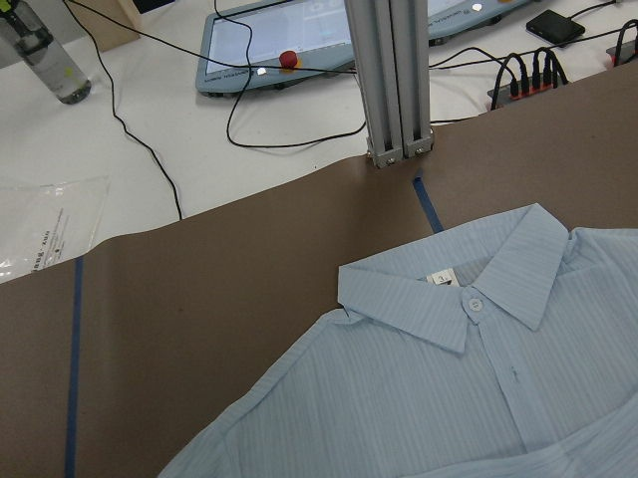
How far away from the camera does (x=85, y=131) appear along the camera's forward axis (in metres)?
0.842

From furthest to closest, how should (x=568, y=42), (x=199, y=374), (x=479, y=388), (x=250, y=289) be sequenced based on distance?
(x=568, y=42), (x=250, y=289), (x=199, y=374), (x=479, y=388)

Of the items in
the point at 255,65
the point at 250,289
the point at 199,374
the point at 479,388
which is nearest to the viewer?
the point at 479,388

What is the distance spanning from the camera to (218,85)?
775mm

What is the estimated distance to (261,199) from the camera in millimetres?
530

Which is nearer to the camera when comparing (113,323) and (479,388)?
(479,388)

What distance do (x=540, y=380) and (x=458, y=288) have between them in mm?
100

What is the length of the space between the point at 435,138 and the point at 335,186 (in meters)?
0.124

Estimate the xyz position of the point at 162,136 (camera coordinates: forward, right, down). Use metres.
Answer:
(0.786, -0.268, -0.172)

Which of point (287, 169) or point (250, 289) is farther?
point (287, 169)

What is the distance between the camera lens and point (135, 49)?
944mm

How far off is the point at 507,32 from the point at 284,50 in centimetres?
36.0

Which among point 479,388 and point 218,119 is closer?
point 479,388

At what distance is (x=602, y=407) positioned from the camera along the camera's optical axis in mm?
347

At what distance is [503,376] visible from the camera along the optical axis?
14.69 inches

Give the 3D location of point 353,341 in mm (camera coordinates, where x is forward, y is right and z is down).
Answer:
(420, 30, 95)

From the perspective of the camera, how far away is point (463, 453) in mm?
352

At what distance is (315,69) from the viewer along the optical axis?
0.740 meters

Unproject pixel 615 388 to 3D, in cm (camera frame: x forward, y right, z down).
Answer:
(35.3, 22.7, 11.7)

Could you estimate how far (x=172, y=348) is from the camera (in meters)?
0.460

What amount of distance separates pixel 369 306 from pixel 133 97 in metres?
0.674

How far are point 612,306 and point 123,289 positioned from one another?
0.479 meters

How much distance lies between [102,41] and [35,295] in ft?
2.082
